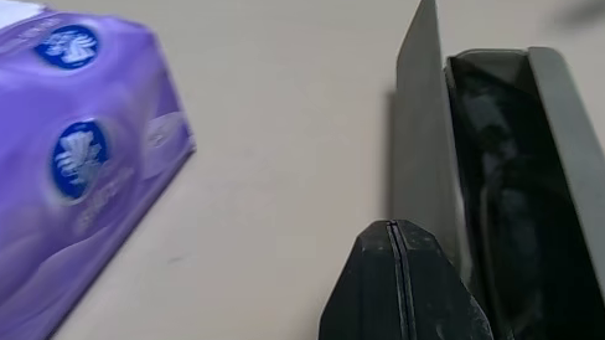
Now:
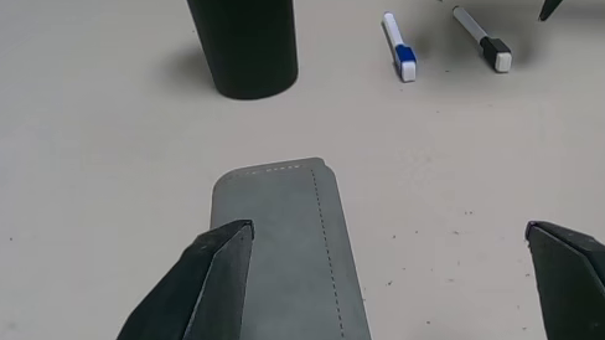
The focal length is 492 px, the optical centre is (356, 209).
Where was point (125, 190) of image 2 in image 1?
[334, 58]
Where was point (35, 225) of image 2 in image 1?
[252, 76]
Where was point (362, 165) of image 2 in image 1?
[575, 70]
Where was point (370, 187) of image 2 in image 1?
[585, 92]
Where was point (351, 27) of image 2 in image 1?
out of view
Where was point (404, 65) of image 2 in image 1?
out of view
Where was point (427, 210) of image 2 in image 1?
out of view
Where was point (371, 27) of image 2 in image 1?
out of view
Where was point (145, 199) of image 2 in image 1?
[354, 69]
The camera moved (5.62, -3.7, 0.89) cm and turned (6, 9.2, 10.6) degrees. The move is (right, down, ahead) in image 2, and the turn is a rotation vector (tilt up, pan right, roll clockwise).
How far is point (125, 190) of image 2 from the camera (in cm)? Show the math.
In image 1: (334, 58)
Lens distortion: small
With the camera's turn undone = (334, 58) rotated by (-6, -9.2, -10.6) degrees = (233, 124)
Disparity in x = 233 - 125 = 108 px
Pixels from centre = 233 - 356 = -123 px
Depth = (focal length * move right - pixels from centre * move ahead) / disparity = (492 * 5.62 - (-123) * 0.89) / 108 = (2765.04 - (-109.47)) / 108 = 2874.51 / 108 = 26.6 cm
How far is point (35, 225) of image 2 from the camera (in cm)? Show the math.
In image 1: (252, 76)
Lens distortion: small
With the camera's turn undone = (252, 76) rotated by (-6, -9.2, -10.6) degrees = (150, 154)
Disparity in x = 150 - 35 = 115 px
Pixels from centre = 150 - 356 = -206 px
Depth = (focal length * move right - pixels from centre * move ahead) / disparity = (492 * 5.62 - (-206) * 0.89) / 115 = (2765.04 - (-183.34)) / 115 = 2948.38 / 115 = 25.6 cm
